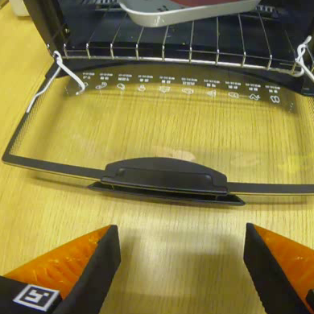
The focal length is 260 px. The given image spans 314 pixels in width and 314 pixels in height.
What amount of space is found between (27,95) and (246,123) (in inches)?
9.44

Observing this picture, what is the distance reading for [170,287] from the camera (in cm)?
16.9

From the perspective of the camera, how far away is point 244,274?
6.61 inches

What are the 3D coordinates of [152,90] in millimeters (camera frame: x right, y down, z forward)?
(-5, -77, 257)

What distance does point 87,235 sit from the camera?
0.458ft

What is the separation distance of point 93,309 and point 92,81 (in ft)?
0.782

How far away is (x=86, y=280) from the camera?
95 millimetres

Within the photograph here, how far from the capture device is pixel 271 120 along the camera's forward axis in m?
0.233

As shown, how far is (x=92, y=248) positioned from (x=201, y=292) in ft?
0.315

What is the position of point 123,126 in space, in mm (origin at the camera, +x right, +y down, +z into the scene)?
(-32, -32, 241)

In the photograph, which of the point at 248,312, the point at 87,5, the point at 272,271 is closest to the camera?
the point at 272,271

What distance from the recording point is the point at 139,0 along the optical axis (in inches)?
8.33

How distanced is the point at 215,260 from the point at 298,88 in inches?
7.12

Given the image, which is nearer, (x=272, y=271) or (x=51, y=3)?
(x=272, y=271)

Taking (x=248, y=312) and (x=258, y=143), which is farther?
(x=258, y=143)

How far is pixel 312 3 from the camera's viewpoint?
0.161 meters

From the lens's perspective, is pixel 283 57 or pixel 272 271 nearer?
pixel 272 271

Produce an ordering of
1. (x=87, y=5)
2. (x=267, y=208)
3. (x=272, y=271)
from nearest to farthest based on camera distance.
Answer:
(x=272, y=271) → (x=267, y=208) → (x=87, y=5)

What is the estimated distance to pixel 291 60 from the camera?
0.623ft

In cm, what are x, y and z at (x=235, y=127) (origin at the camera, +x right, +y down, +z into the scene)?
(7.3, -3.0, 23.2)

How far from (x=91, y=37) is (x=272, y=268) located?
0.883 ft

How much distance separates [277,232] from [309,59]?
0.571 ft

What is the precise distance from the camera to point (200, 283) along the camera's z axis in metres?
0.168
